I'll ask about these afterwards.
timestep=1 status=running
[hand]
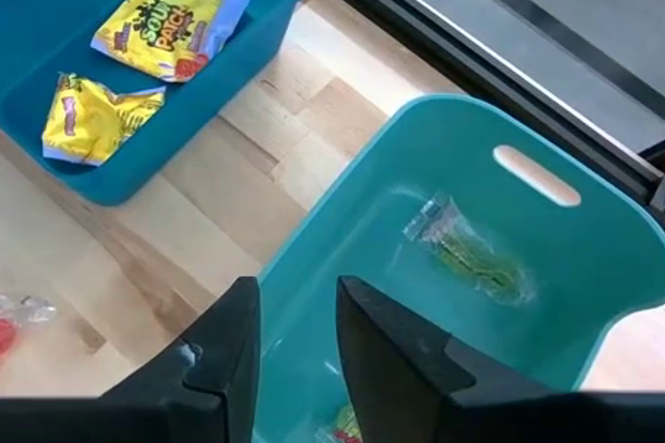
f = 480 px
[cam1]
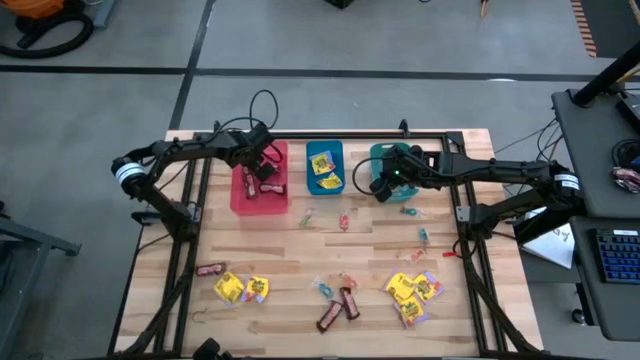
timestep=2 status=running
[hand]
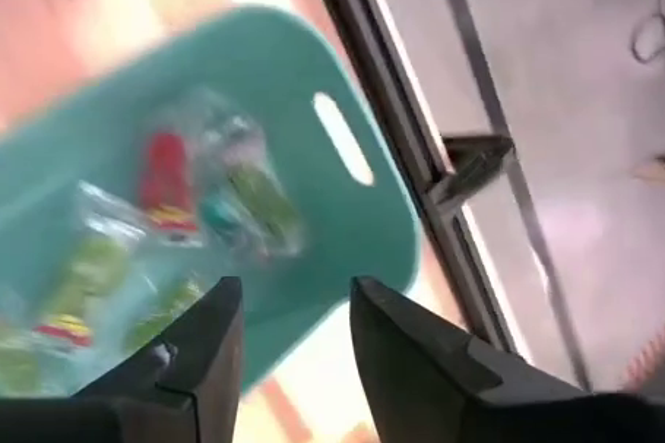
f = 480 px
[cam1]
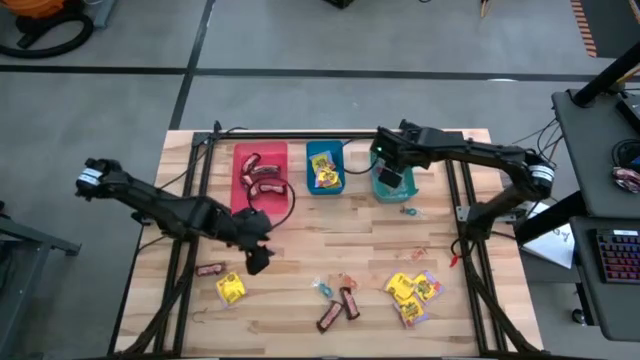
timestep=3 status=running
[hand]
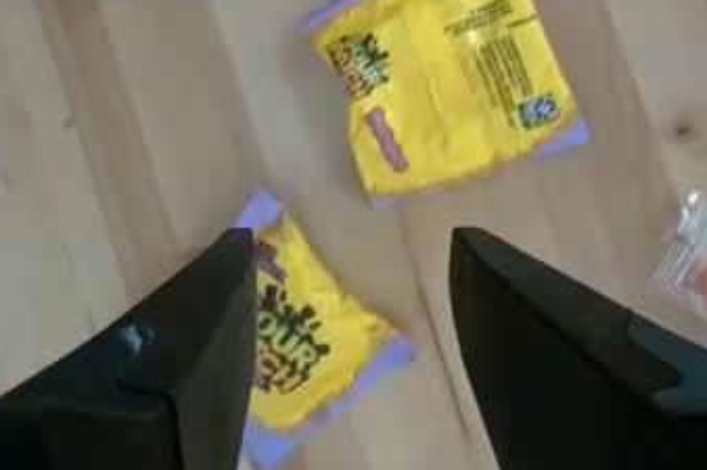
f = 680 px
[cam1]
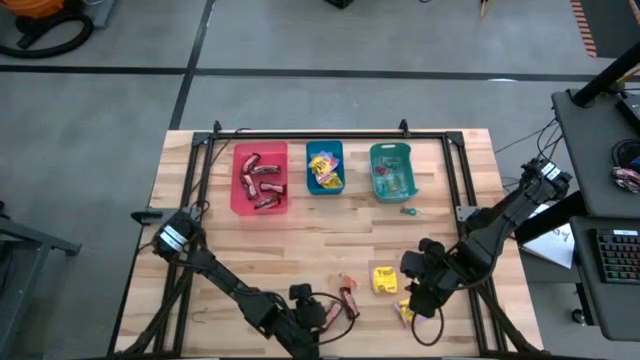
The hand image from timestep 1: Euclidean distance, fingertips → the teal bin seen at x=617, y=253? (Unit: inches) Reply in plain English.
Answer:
Something like 7.7 inches.
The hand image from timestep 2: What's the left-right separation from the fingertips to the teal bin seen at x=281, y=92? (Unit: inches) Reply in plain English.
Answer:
Should be 0.1 inches to the left.
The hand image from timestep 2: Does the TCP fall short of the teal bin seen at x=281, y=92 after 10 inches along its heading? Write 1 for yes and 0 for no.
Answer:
0
